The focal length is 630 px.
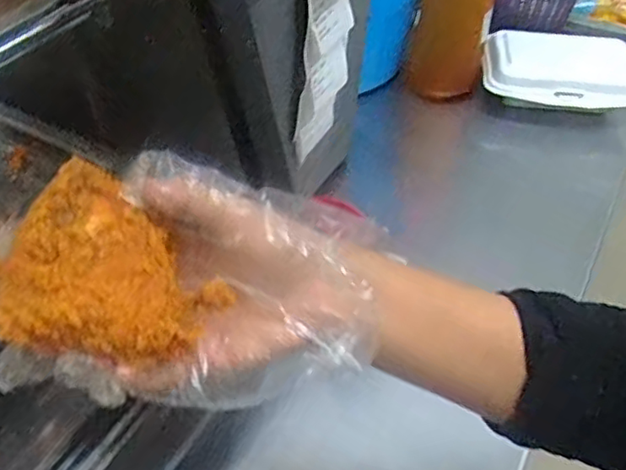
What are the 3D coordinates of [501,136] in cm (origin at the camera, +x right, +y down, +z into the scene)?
(25.0, -13.2, 85.1)

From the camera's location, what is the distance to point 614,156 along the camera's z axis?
2.814 feet

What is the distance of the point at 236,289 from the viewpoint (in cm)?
29.7

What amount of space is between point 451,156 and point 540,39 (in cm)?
18.6

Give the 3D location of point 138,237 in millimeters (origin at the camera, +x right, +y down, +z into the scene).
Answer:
(-78, 1, 278)

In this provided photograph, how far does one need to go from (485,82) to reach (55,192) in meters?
0.640

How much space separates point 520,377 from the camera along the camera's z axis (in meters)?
0.323

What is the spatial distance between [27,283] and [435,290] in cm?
19.7

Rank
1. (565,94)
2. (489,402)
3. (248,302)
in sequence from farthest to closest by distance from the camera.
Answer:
(565,94)
(489,402)
(248,302)

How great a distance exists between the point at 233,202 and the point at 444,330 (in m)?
0.124

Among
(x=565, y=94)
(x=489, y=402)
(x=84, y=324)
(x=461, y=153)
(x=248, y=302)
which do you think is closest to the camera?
(x=84, y=324)

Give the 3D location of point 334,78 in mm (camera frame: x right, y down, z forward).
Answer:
(19, -139, 559)

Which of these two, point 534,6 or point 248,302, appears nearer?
point 248,302

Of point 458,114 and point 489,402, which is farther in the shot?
point 458,114

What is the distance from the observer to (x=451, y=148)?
88.1 centimetres

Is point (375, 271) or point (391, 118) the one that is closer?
point (375, 271)

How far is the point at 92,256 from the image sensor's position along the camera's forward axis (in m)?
0.265

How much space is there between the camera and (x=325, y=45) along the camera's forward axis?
1.658ft

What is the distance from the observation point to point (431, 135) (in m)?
0.867

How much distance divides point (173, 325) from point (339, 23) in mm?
324

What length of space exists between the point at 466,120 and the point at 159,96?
0.502 meters

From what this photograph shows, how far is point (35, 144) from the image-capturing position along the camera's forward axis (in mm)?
474

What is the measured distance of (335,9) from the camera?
1.601ft
